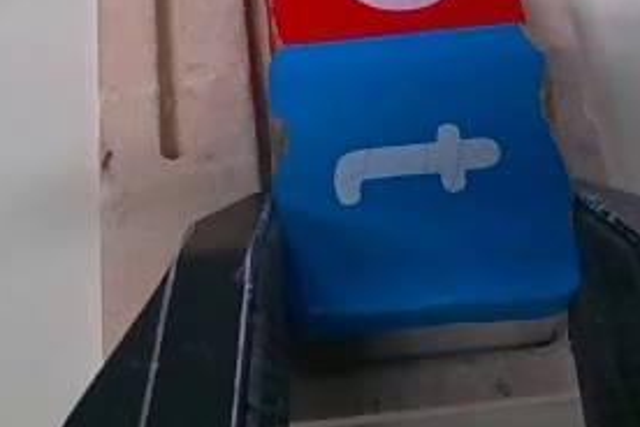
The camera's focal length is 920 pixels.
Comparing how far the long pale wooden tray near (184, 47) and the blue block near (420, 186) are from the camera, the nearer is the blue block.
Measured across, the blue block near (420, 186) comes to 3.0 centimeters.
Taking depth into account, the long pale wooden tray near (184, 47) and the blue block near (420, 186) are 4.1 centimeters apart.
